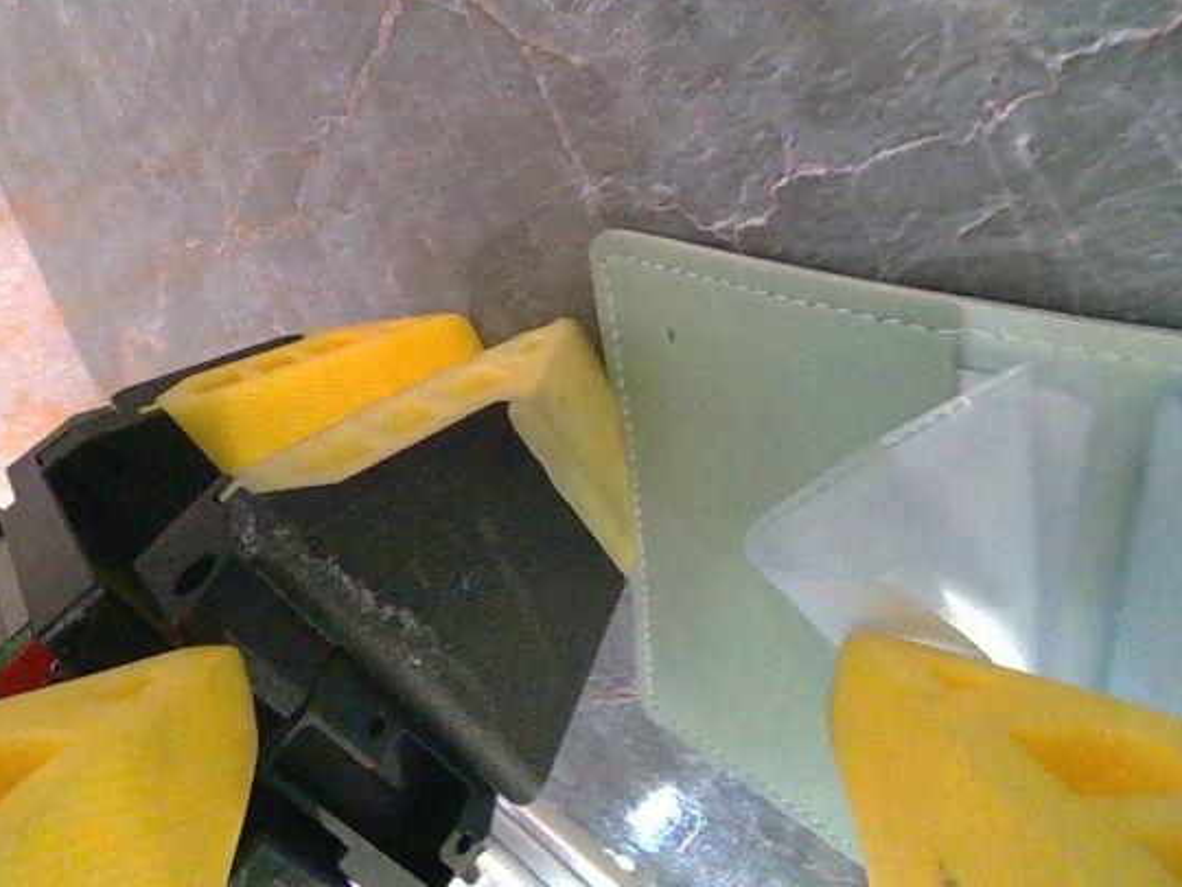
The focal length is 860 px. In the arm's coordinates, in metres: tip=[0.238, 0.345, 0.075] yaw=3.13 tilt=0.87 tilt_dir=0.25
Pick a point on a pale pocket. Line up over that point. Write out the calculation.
Pale pocket: at (913, 491)
Spot straight below the gripper: (813, 451)
Error right in the picture ≈ 0.014 m
Error up in the picture ≈ 0.003 m
Picture right, in the arm's axes = (cos(yaw), sin(yaw)) = (cos(3.13), sin(3.13)) = (-1.000, 0.012)
Picture up, in the arm's axes = (-sin(yaw), cos(yaw)) = (-0.012, -1.000)
Move = error right · picture right + error up · picture up = 0.014 · (-1.000, 0.012) + 0.003 · (-0.012, -1.000) = (-0.014, -0.003) m
New position = tip + move = (0.238, 0.345) + (-0.014, -0.003) = (0.224, 0.342) m
Length of the move = √((-0.014)² + (-0.003)²) = 0.014 m
Lined up before moving (within 0.02 m)? 0.014 < 0.02, so yes
